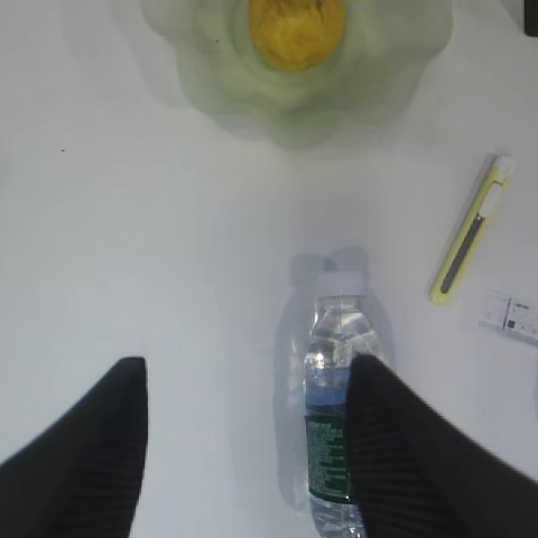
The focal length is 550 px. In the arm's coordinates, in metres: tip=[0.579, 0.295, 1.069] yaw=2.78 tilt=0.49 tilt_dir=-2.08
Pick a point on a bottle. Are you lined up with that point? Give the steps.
Bottle: pixel (342, 333)
Spot straight below the gripper: (211, 343)
Offset right in the image ≈ 0.088 m
Offset up in the image ≈ 0.009 m
Image right, in the arm's axes = (cos(yaw), sin(yaw)) = (cos(2.78), sin(2.78)) = (-0.935, 0.354)
Image up, in the arm's axes = (-sin(yaw), cos(yaw)) = (-0.354, -0.935)
Move = offset right * image right + offset up * image up = 0.088 * (-0.935, 0.354) + 0.009 * (-0.354, -0.935) = (-0.085, 0.023) m
New position = tip + move = (0.579, 0.295) + (-0.085, 0.023) = (0.494, 0.318) m
Length of the move = sqrt((-0.085)^2 + 0.023^2) = 0.088 m
Lined up (within 0.02 m)? 0.088 >= 0.02, so no
